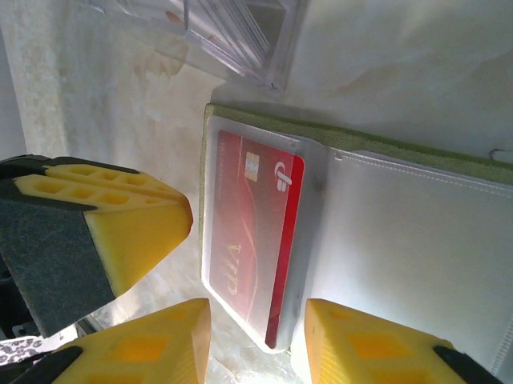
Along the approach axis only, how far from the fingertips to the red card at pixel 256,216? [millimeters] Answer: 44
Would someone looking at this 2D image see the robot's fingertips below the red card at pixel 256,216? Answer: yes
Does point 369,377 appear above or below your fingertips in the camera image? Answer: below
